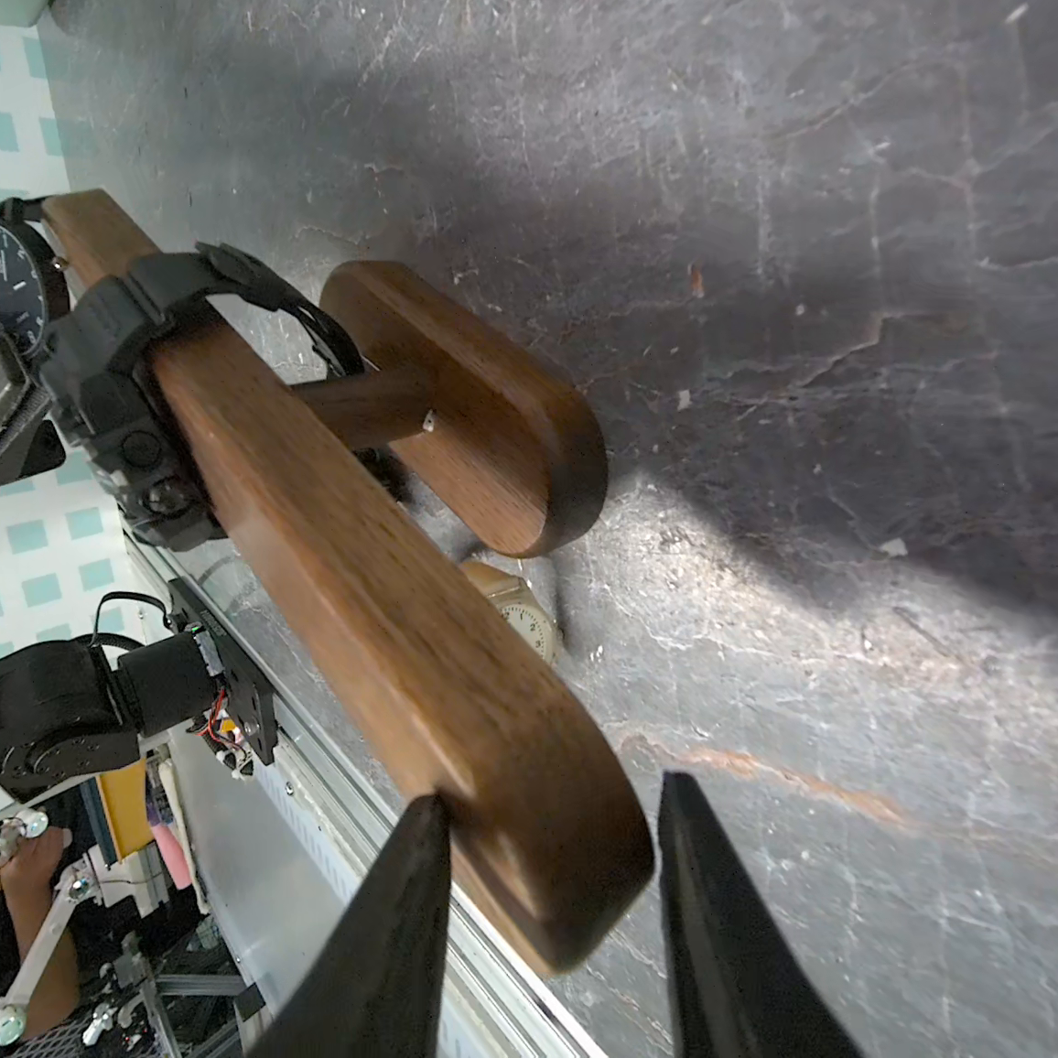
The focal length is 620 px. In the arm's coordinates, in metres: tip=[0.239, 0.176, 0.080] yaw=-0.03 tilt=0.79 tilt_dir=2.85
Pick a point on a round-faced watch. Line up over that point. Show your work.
Round-faced watch: at (5, 263)
Going straight down, the gripper lands at: (546, 842)
Gap right in the picture ≈ -0.209 m
Gap up in the picture ≈ 0.086 m
Picture right, in the arm's axes = (cos(yaw), sin(yaw)) = (cos(-0.03), sin(-0.03)) = (1.000, -0.030)
Picture up, in the arm's axes = (-sin(yaw), cos(yaw)) = (0.030, 1.000)
Move = gap right × picture right + gap up × picture up = -0.209 × (1.000, -0.030) + 0.086 × (0.030, 1.000) = (-0.206, 0.092) m
New position = tip + move = (0.239, 0.176) + (-0.206, 0.092) = (0.033, 0.268) m
Length of the move = √((-0.206)² + 0.092²) = 0.226 m
Lined up before moving (within 0.02 m)? 0.226 ≥ 0.02, so no
